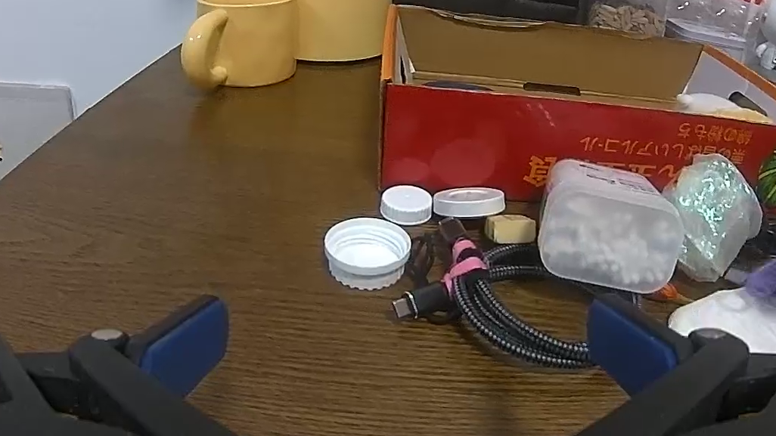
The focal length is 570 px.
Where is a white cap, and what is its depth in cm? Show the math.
Position in the image: (406, 203)
Endpoints: (380, 205), (432, 205)
Span in pixels = 432 − 380 = 52 px
Actual span ≈ 2.9 cm
Distance from the camera = focal length × actual span ÷ span in pixels = 570 × 2.9 ÷ 52 = 31.8 cm
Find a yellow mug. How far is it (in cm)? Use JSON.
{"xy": [243, 36], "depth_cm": 47.1}
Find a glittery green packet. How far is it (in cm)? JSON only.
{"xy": [717, 206], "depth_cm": 26.7}
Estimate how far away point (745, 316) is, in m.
0.235
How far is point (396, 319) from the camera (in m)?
0.247
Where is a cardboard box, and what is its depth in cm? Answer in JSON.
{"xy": [482, 101], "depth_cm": 31.1}
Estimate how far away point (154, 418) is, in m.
0.067
